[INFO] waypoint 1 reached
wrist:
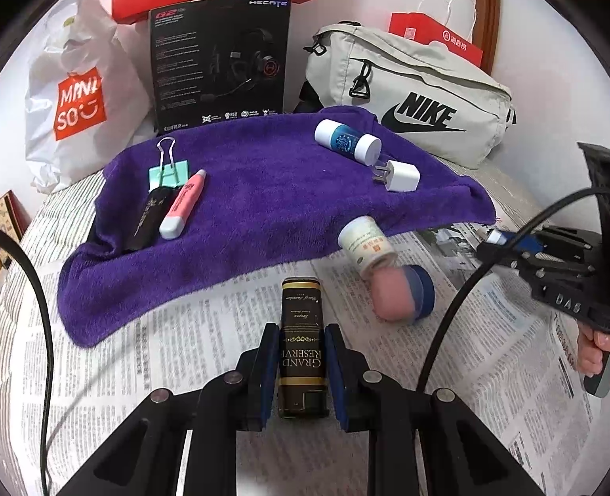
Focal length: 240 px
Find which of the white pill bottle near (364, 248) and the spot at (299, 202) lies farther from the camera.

Of the white pill bottle near (364, 248) and the spot at (299, 202), the more distant from the viewpoint is the spot at (299, 202).

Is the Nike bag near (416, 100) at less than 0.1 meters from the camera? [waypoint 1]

No

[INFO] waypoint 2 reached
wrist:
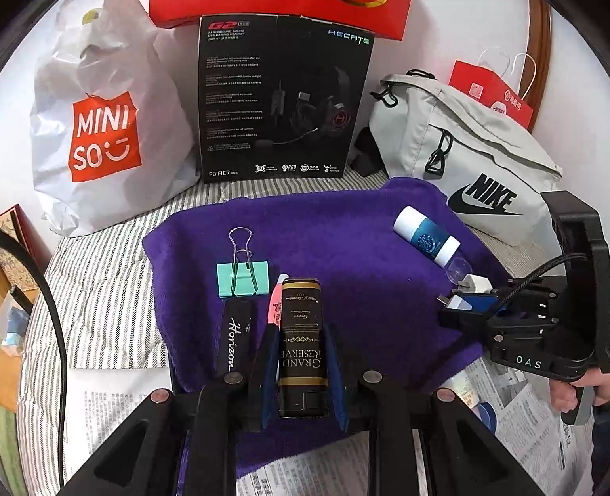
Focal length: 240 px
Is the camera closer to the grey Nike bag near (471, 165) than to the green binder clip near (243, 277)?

No

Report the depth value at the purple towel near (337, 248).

In camera coordinates, the purple towel near (337, 248) has a depth of 0.245 meters.

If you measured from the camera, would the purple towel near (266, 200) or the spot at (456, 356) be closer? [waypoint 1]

Weighing the purple towel near (266, 200) against the spot at (456, 356) for camera distance, the nearer is the spot at (456, 356).

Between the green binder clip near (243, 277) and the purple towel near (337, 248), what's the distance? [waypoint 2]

The green binder clip near (243, 277) and the purple towel near (337, 248) are 0.103 meters apart.

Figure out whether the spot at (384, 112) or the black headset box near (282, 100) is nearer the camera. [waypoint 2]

Of the spot at (384, 112) and the black headset box near (282, 100), the one nearer the lens is the black headset box near (282, 100).

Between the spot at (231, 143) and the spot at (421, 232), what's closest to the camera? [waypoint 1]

Measured from the camera, the closer of the spot at (231, 143) and the spot at (421, 232) is the spot at (421, 232).

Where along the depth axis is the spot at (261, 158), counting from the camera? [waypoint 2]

The distance between the lens and the spot at (261, 158) is 0.313 meters.

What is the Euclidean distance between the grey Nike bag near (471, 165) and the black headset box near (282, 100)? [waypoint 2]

The 3D distance between the grey Nike bag near (471, 165) and the black headset box near (282, 100) comes to 0.269 meters.

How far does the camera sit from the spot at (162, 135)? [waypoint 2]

The camera is separated from the spot at (162, 135) by 0.205 meters.

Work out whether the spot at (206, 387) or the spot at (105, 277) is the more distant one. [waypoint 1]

Ranking the spot at (206, 387) and the spot at (105, 277) by depth, the farther comes out as the spot at (105, 277).

